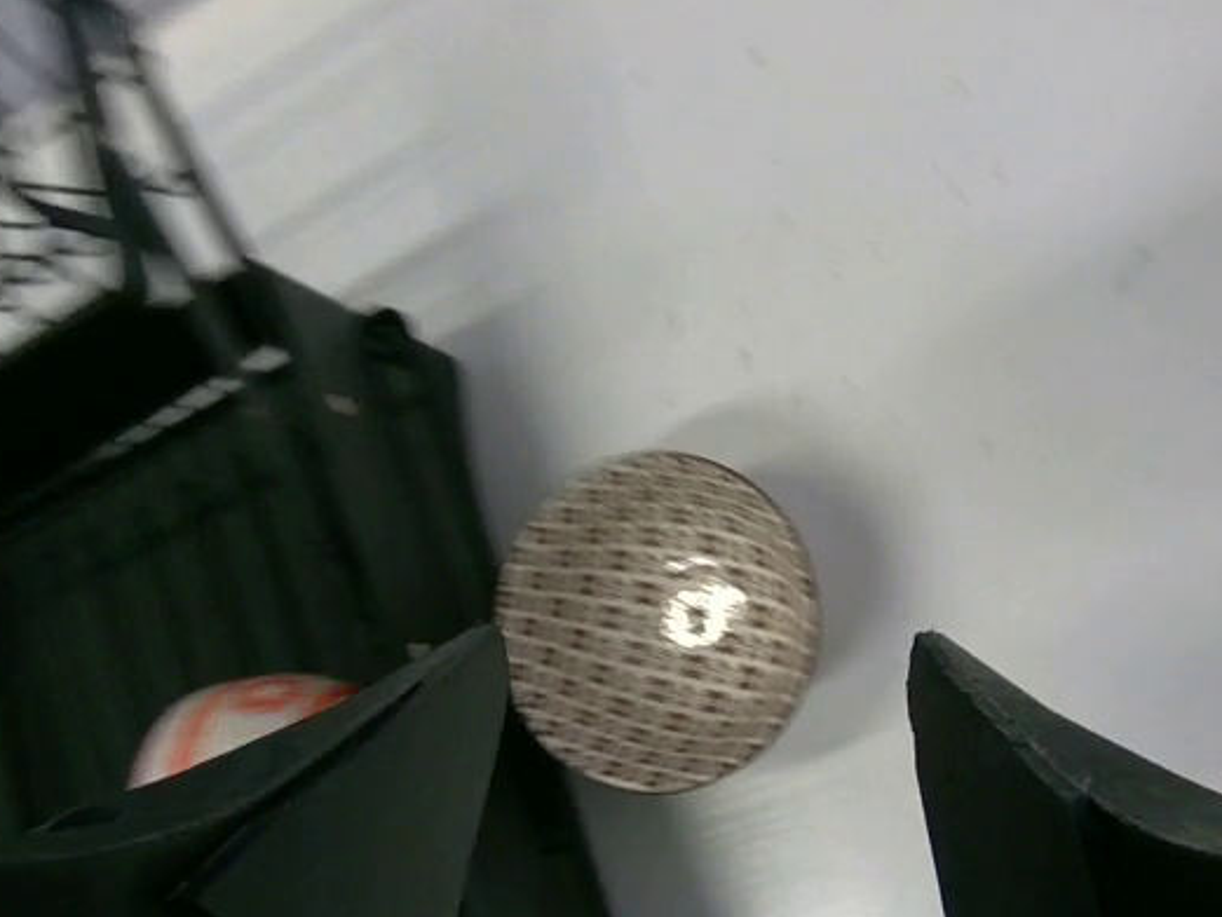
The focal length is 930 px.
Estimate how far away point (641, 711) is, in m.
0.343
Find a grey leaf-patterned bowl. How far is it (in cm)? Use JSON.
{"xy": [655, 596], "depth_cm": 36.0}
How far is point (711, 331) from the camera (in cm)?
38.8
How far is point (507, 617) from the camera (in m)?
0.334
